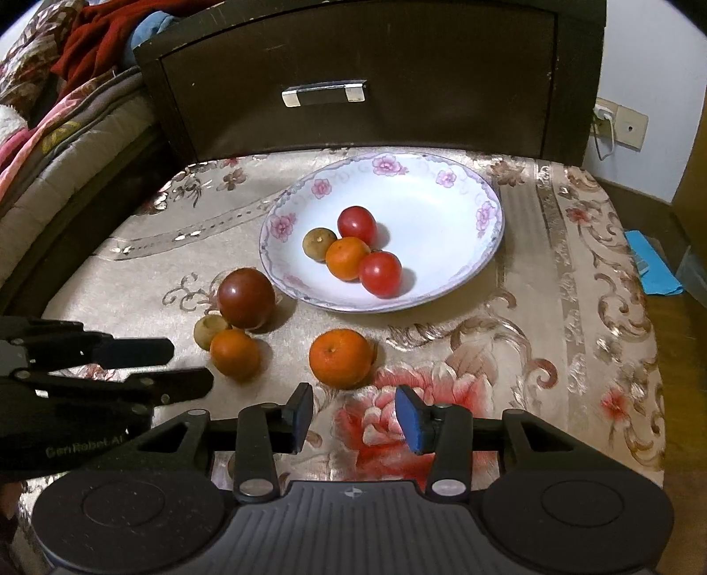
- Is the orange fruit @ [340, 356] narrower than a width of 80 mm?
- Yes.
- which way should the brownish small fruit @ [246, 294] move sideways to be horizontally centered in the image? one word please.
- Right.
- What depth direction, closer to the camera or farther from it, takes the orange fruit @ [340, 356] to the metal handle?
- Farther.
